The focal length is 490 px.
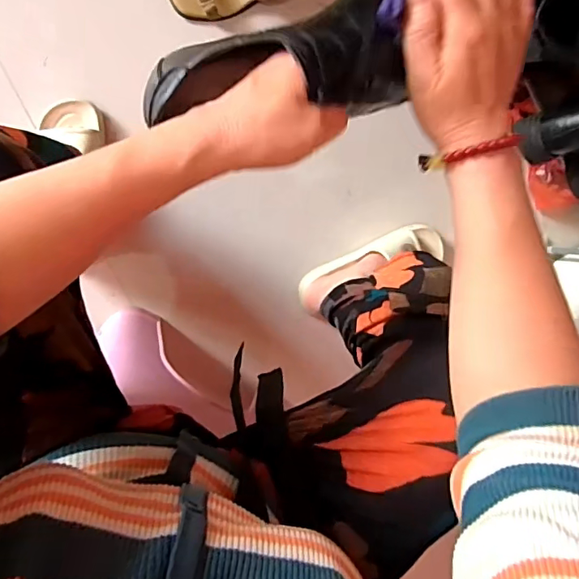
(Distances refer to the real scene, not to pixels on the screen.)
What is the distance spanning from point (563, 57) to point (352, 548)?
55.7 centimetres

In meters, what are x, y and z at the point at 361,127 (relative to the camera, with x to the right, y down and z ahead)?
(0.117, -0.269, 0.785)

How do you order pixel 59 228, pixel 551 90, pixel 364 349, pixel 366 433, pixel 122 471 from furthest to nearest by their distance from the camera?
pixel 551 90 → pixel 364 349 → pixel 366 433 → pixel 122 471 → pixel 59 228

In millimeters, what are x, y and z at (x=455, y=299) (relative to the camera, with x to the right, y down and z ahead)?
(121, 6, 368)

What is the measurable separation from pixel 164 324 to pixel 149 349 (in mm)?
113

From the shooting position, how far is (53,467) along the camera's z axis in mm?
287

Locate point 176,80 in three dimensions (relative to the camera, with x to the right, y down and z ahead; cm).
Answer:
(-7.6, -13.9, 30.6)

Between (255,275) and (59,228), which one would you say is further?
(255,275)

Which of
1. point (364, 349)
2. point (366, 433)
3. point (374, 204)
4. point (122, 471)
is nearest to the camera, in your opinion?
point (122, 471)

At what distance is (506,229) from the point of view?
333mm

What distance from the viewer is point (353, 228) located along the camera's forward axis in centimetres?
83.3

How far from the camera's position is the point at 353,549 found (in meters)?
0.42

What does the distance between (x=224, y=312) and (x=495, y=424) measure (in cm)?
57.1

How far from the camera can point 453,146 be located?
340 mm

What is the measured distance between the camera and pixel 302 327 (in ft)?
2.78

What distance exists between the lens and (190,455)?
1.285 ft

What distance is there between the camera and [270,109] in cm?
28.0

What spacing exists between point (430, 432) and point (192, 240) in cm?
53.2

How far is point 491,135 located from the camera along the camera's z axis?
13.23 inches

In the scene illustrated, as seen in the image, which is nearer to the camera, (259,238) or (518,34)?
(518,34)

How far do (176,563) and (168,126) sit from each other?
23.8 centimetres

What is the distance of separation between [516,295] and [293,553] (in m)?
0.21

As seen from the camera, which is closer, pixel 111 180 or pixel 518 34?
pixel 111 180
